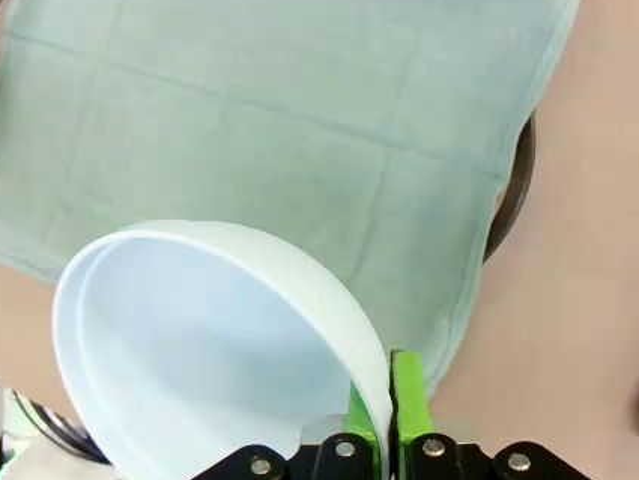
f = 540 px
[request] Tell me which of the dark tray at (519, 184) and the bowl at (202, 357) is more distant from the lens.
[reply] The dark tray.
